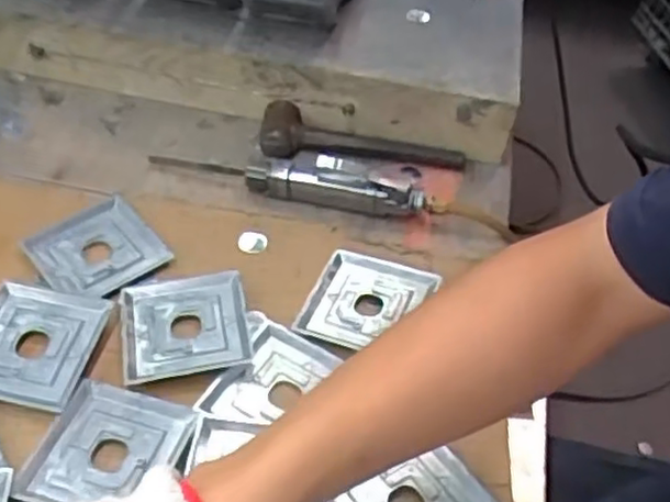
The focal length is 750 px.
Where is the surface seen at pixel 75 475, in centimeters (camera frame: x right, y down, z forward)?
(-15.9, 13.7, 46.5)

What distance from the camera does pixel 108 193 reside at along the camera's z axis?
64.3 centimetres

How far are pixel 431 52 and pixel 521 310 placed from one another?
390 mm

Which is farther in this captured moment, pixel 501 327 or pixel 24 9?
pixel 24 9

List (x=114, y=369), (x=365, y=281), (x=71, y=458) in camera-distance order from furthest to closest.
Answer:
(x=365, y=281)
(x=114, y=369)
(x=71, y=458)

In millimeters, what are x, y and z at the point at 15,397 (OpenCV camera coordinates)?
(-212, 97, 502)

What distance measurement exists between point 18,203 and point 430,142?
14.23 inches

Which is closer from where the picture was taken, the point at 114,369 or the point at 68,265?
the point at 114,369

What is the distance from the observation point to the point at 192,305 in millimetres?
558

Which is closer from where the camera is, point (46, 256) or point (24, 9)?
point (46, 256)

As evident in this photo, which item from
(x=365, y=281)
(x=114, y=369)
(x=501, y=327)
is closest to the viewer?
(x=501, y=327)

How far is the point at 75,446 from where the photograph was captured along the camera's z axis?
48.1 cm

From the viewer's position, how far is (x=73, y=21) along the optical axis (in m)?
0.69

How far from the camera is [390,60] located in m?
0.67

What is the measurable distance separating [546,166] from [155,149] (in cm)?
115.8

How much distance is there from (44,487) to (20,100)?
408mm

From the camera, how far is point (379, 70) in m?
0.66

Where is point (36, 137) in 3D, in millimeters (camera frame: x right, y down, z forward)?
(-276, -105, 695)

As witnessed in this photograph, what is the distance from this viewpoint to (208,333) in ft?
1.75

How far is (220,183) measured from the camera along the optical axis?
65.4 cm

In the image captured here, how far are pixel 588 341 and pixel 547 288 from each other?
0.121 feet

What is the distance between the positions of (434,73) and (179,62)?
0.747ft

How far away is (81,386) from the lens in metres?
0.51
